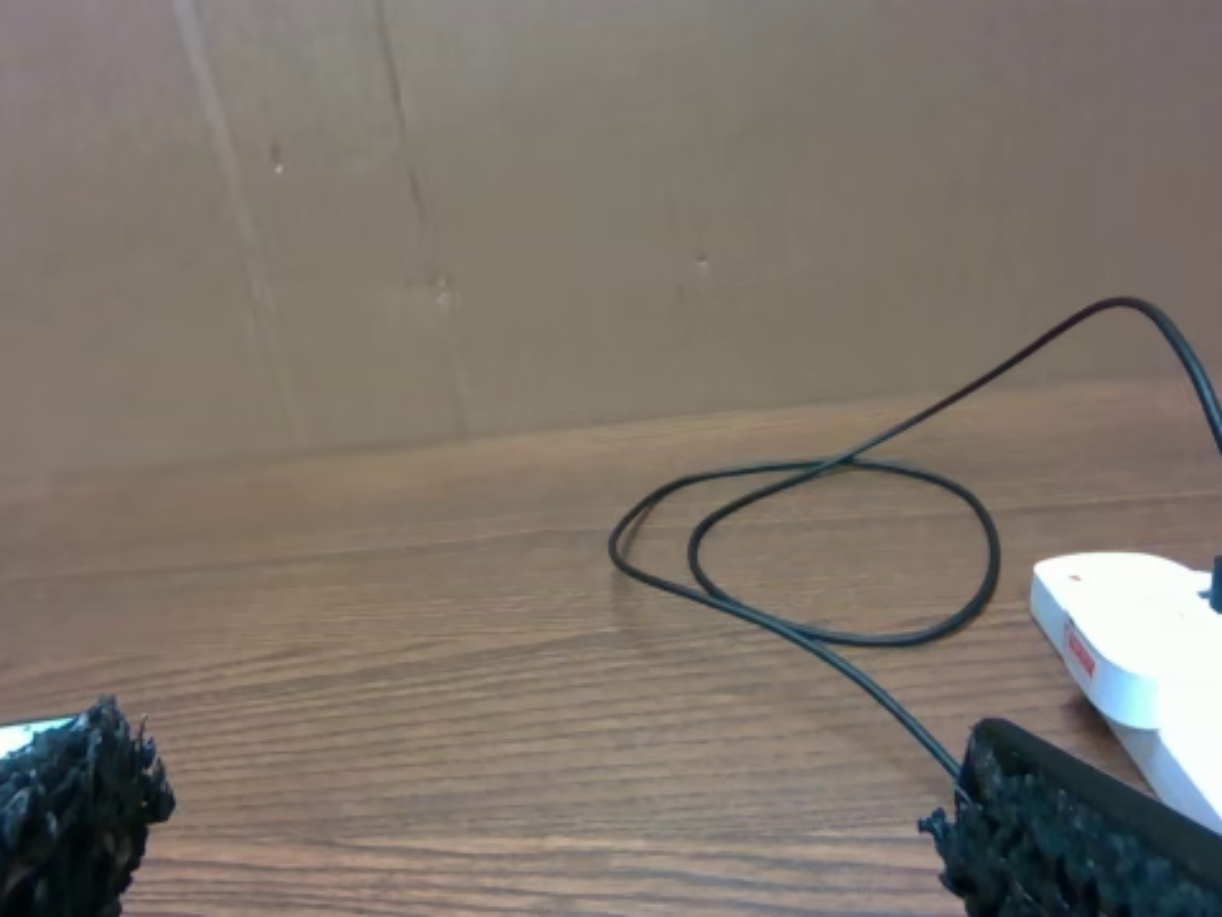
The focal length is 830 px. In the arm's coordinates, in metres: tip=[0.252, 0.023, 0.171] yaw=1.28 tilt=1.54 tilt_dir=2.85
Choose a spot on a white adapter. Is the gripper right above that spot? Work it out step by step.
White adapter: pixel (1197, 676)
Where the gripper would land: below the picture
Error right in the picture ≈ 0.188 m
Error up in the picture ≈ 0.139 m
Picture right, in the arm's axes = (cos(yaw), sin(yaw)) = (cos(1.28), sin(1.28)) = (0.287, 0.958)
Picture up, in the arm's axes = (-sin(yaw), cos(yaw)) = (-0.958, 0.287)
Move = error right · picture right + error up · picture up = 0.188 · (0.287, 0.958) + 0.139 · (-0.958, 0.287) = (-0.079, 0.220) m
New position = tip + move = (0.252, 0.023) + (-0.079, 0.220) = (0.173, 0.243) m
Distance to move = √((-0.079)² + 0.220²) = 0.234 m
Lined up (within 0.02 m)? 0.234 ≥ 0.02, so no
